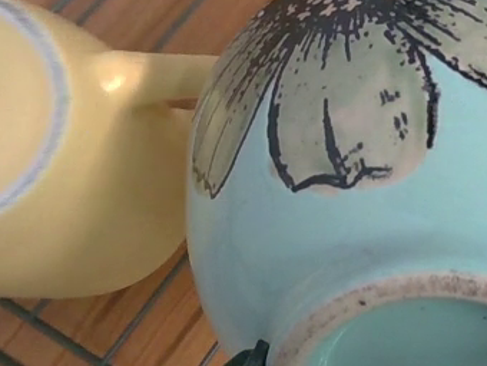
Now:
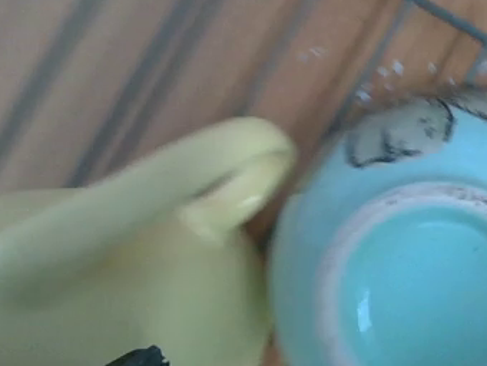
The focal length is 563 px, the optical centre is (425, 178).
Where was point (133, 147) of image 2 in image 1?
hidden
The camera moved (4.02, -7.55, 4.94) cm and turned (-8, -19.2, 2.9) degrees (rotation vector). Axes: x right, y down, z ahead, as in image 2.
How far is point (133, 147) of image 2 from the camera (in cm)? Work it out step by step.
In image 1: hidden, so can't triangulate
Depth by eye ≈ 22.1 cm
